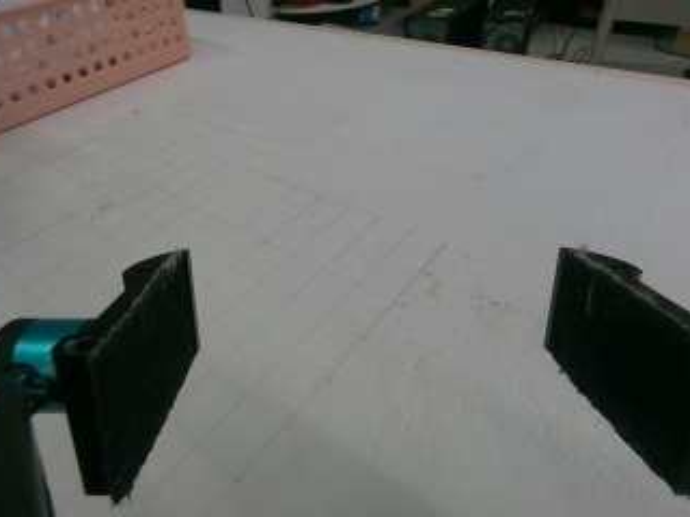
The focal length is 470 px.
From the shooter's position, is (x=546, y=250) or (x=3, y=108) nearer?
(x=546, y=250)

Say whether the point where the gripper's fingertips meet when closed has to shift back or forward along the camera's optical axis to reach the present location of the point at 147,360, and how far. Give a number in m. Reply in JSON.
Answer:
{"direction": "back", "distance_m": 0.035}

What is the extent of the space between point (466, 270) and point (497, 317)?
0.098 feet

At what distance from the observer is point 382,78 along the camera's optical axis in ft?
1.33

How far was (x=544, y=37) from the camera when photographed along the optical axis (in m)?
2.22

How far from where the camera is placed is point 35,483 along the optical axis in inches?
1.79

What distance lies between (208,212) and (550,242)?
18.1 cm

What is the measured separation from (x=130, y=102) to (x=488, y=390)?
0.38 metres

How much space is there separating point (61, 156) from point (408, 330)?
0.944 ft

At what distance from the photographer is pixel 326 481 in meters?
0.15

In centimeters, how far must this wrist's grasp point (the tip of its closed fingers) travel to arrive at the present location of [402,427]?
7.2

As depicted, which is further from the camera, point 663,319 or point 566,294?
point 566,294

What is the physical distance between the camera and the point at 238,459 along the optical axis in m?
0.15

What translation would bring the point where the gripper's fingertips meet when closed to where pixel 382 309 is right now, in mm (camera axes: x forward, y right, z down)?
(89, 12, 15)

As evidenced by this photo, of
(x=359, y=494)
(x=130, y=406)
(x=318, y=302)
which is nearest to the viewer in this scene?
(x=130, y=406)

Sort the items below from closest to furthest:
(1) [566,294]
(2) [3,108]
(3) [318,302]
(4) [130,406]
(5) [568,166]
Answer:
(4) [130,406] → (1) [566,294] → (3) [318,302] → (5) [568,166] → (2) [3,108]

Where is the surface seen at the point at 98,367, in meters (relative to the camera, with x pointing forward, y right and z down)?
(0.063, -0.034, 0.015)

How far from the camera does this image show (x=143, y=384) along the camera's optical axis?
76 mm

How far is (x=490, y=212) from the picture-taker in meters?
0.25

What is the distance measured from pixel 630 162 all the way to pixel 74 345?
0.31 metres

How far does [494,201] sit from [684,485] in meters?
0.20

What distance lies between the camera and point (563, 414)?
162 mm

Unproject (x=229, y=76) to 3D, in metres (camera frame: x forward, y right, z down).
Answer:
(0.430, -0.108, -0.170)

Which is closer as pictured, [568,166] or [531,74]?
[568,166]

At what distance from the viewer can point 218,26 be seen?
1.859 feet

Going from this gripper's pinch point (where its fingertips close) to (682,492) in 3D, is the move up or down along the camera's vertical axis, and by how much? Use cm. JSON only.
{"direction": "down", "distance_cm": 2.8}

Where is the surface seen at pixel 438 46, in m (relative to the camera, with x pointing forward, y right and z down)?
(0.460, 0.091, -0.207)
